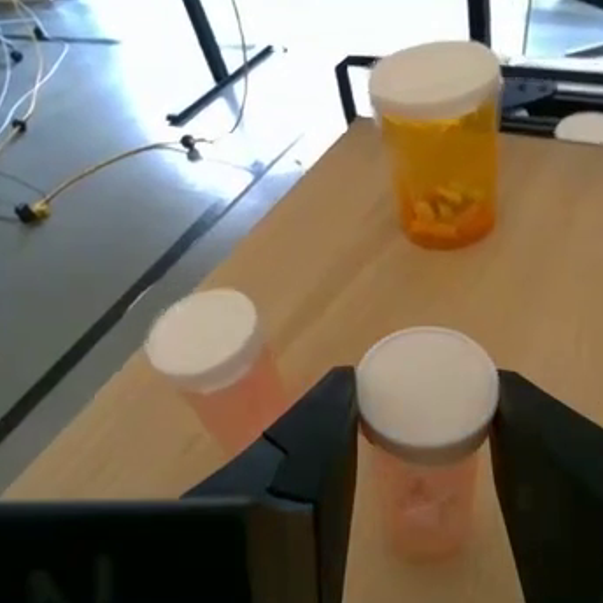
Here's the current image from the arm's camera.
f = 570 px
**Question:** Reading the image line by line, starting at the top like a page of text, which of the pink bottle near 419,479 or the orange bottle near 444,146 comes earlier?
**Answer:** the orange bottle

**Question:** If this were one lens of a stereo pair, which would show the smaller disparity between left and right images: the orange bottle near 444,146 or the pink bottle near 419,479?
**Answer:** the orange bottle

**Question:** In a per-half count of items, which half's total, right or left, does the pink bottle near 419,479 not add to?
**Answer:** left

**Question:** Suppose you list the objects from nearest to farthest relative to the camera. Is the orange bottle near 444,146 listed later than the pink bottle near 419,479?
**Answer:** yes

